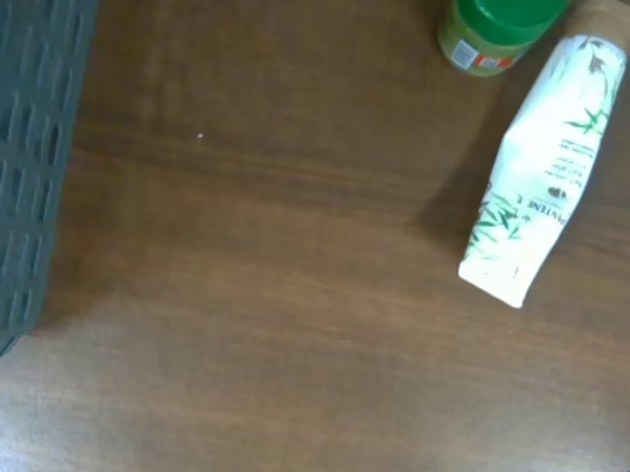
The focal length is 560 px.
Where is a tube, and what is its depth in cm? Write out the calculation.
Position in the image: (550, 148)
Endpoints: (508, 130), (593, 164)
Span in pixels = √((593 - 508)² + (164 - 130)²) = 92 px
Actual span ≈ 6.3 cm
Distance from the camera = focal length · actual span / span in pixels = 560 · 6.3 / 92 = 38.3 cm
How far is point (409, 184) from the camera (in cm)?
41.8
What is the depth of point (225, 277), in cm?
41.5
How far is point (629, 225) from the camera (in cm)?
42.6
